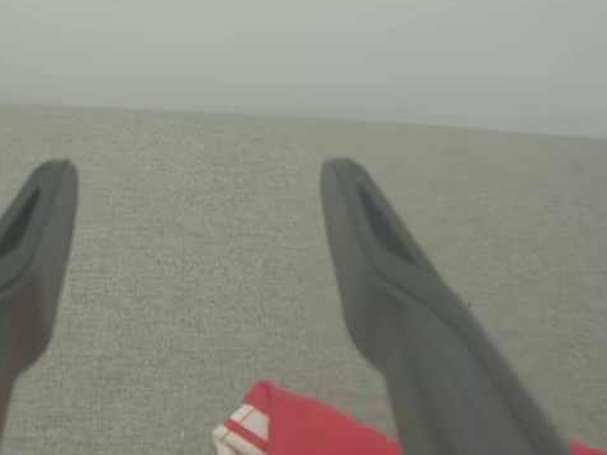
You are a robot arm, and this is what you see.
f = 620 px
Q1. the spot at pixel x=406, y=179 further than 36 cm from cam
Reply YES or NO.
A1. YES

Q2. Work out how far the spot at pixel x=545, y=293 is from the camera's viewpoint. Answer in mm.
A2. ~373 mm

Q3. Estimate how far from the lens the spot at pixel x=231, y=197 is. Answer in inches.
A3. ~15.8 in

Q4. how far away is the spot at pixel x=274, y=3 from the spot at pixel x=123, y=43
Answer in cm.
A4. ~16.2 cm

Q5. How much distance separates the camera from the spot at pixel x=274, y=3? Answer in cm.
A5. ~62.0 cm

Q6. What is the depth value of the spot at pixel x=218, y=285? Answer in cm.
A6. ~33.2 cm

